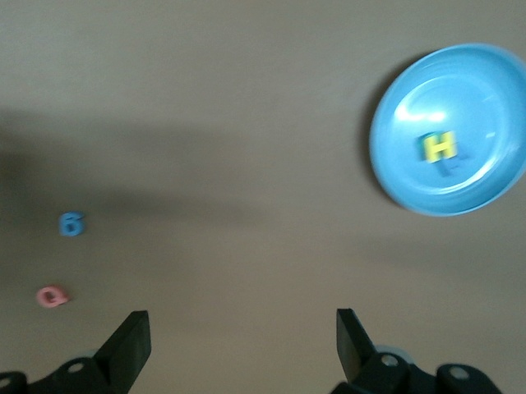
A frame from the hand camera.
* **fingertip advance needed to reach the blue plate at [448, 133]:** 8.9in
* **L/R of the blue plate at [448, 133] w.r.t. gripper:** right
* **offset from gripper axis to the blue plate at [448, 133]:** right: 9.1in, then up: 4.4in
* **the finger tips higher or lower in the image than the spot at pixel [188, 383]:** higher
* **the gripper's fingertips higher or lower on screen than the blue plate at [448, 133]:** lower
